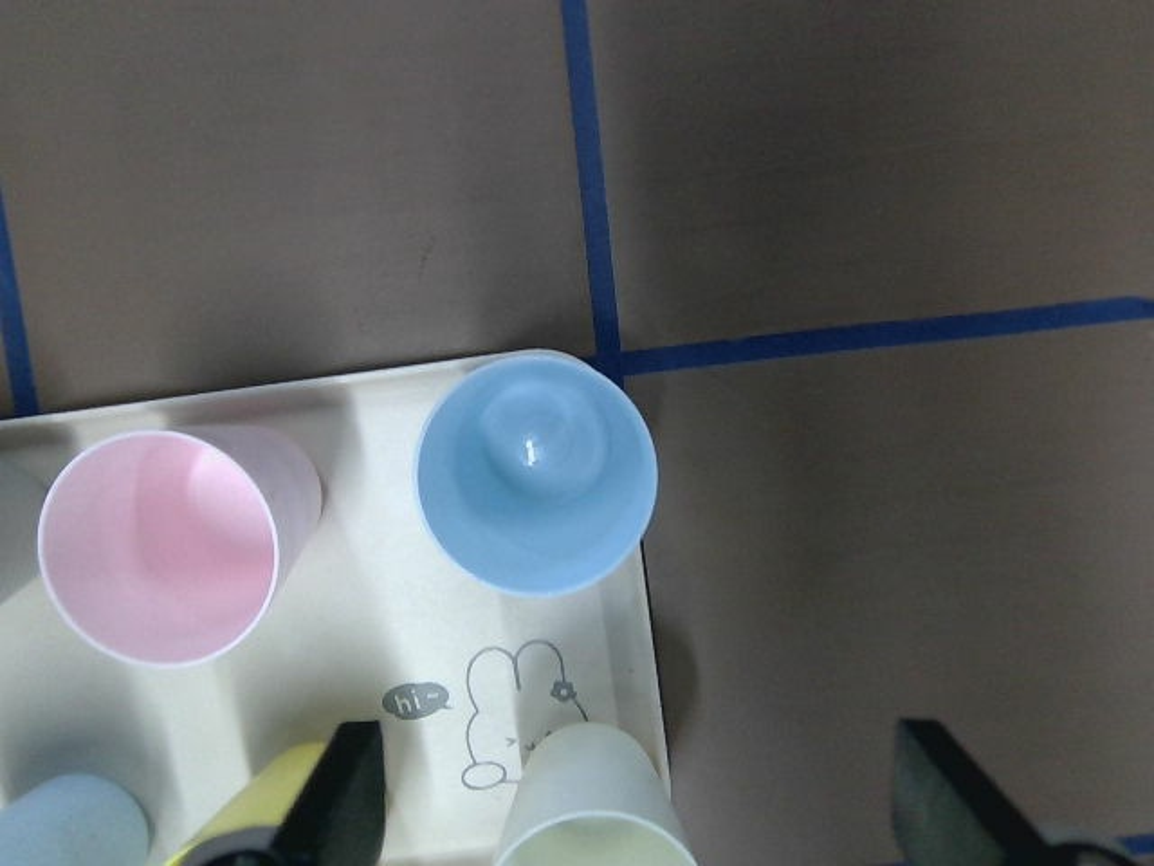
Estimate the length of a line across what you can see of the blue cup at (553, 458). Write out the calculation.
Actual size ≈ 7.7 cm
Edges: (454, 558), (621, 391)
Apparent size = √((621 − 454)² + (558 − 391)²) = 236 px
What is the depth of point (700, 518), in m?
0.351
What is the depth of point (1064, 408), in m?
0.346
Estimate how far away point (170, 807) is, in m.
0.361
